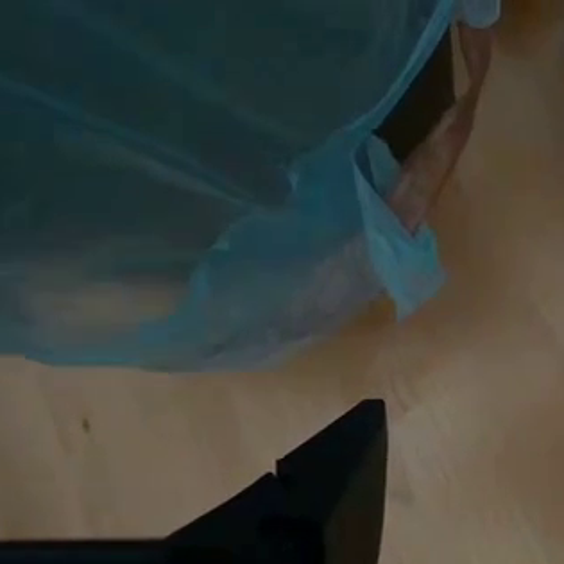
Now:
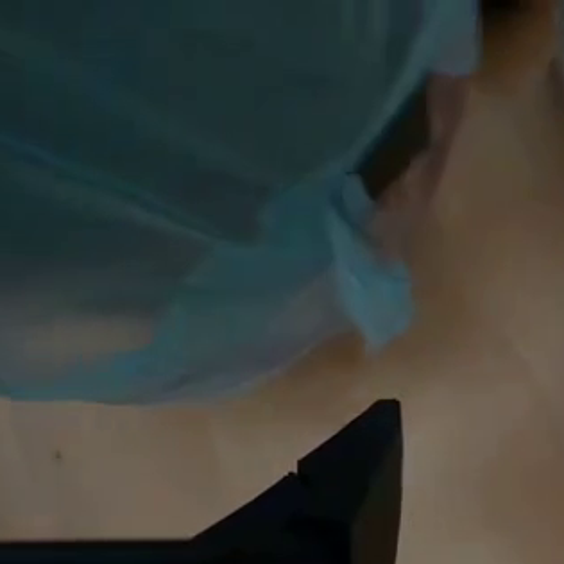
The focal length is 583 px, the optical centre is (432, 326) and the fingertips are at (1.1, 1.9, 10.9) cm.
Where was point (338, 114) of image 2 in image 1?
[362, 66]
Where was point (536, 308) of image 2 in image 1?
[563, 275]
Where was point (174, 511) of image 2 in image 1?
[194, 487]
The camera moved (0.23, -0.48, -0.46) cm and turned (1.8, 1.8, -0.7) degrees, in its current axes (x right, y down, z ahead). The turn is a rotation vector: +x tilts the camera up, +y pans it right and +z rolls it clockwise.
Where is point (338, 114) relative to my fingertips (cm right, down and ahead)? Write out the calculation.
Match in image 1: (362, 66)
Lens distortion: small
Corrected for the turn = (362, 66) rotated by (-1.8, -1.8, 0.7) degrees = (347, 86)
Parallax in y = 86 - 114 = -28 px
Pixels from centre = 86 - 326 = -240 px
Depth = (focal length × move down - pixels from centre × move ahead) / parallax = (583 × (-0.48) - (-240) × (-0.46)) / (-28) = (-279.84 - 110.4) / (-28) = -390.24 / (-28) = 13.9 cm
Right of the camera = (x - centre x) × depth / focal length = (338 - 432) × 13.9 / 583 = -2.2 cm
Down from the camera = (y - centre y) × depth / focal length = (114 - 326) × 13.9 / 583 = -5.1 cm
Offset = (right, down, depth) - fingertips = (-2.2, -5.1, 13.9) - (1.1, 1.9, 10.9) = (-3.3, -7.0, 3.0) cm
Would closing now pinch that exact spot? no
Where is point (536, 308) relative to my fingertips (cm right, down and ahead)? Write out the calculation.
Match in image 1: (563, 275)
Lens distortion: small
Corrected for the turn = (563, 275) rotated by (-1.8, -1.8, 0.7) degrees = (544, 295)
Parallax in y = 295 - 308 = -13 px
Pixels from centre = 295 - 326 = -31 px
Depth = (focal length × move down - pixels from centre × move ahead) / parallax = (583 × (-0.48) - (-31) × (-0.46)) / (-13) = (-279.84 - 14.26) / (-13) = -294.1 / (-13) = 22.6 cm
Right of the camera = (x - centre x) × depth / focal length = (536 - 432) × 22.6 / 583 = 4.0 cm
Down from the camera = (y - centre y) × depth / focal length = (308 - 326) × 22.6 / 583 = -0.7 cm
Offset = (right, down, depth) - fingertips = (4.0, -0.7, 22.6) - (1.1, 1.9, 10.9) = (2.9, -2.6, 11.7) cm
Would closing now pinch that exact spot? no
